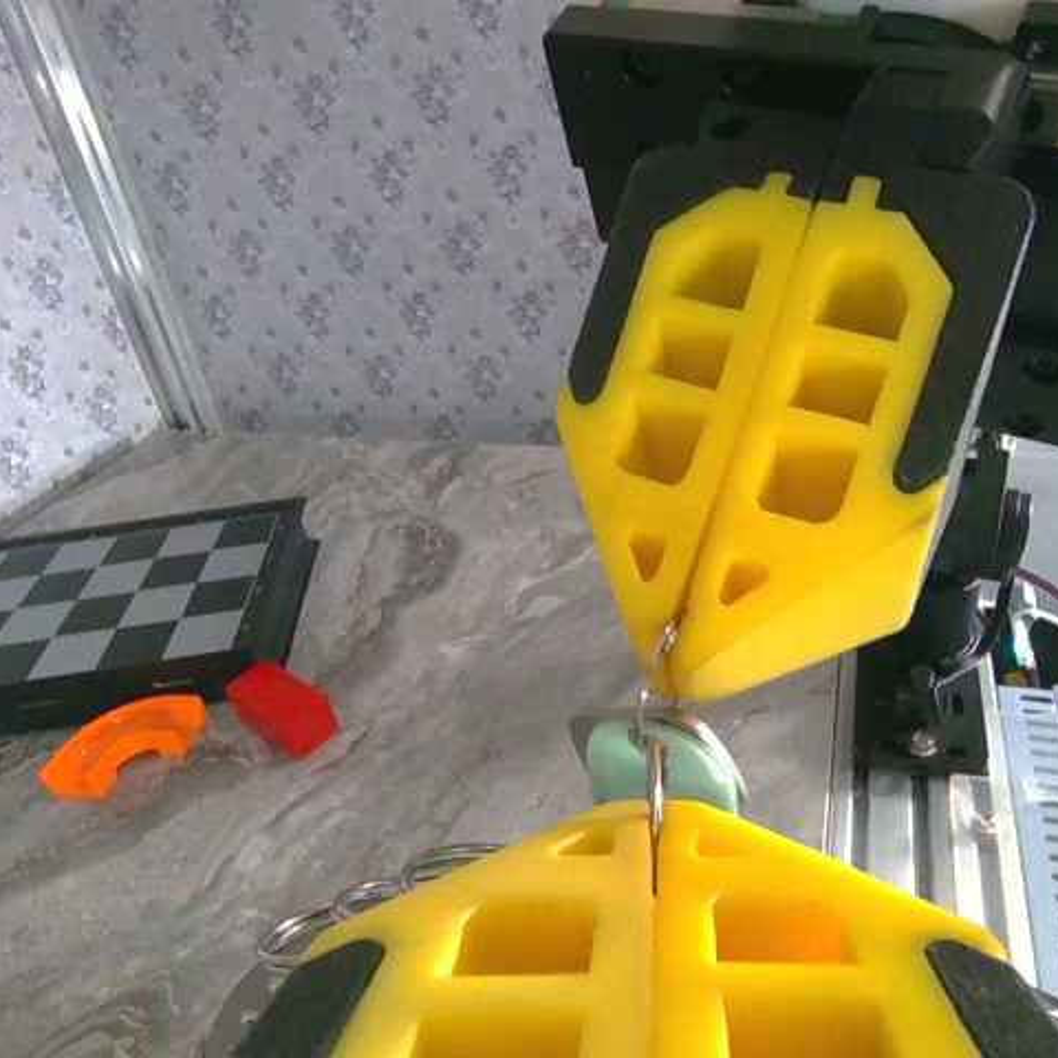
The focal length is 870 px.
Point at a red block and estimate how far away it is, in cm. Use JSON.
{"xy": [287, 710], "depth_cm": 49.0}
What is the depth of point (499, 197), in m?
0.768
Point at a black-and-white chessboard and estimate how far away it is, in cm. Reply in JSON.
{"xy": [51, 629], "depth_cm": 55.0}
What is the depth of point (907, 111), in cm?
11.1
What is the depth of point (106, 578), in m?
0.595
